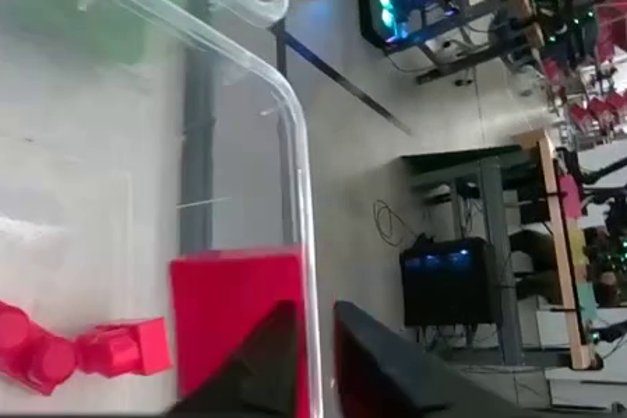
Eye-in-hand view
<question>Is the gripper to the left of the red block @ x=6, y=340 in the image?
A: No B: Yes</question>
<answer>A</answer>
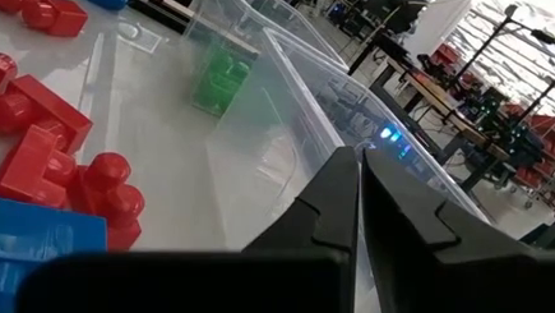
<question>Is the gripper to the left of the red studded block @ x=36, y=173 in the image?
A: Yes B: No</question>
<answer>B</answer>
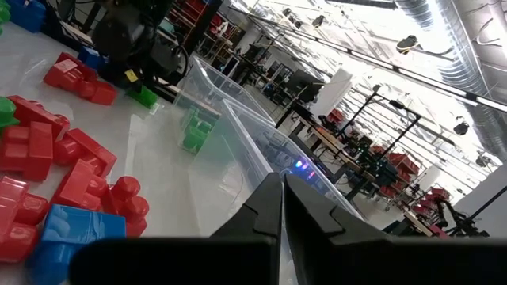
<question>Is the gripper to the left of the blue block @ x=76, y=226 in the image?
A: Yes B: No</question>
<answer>B</answer>
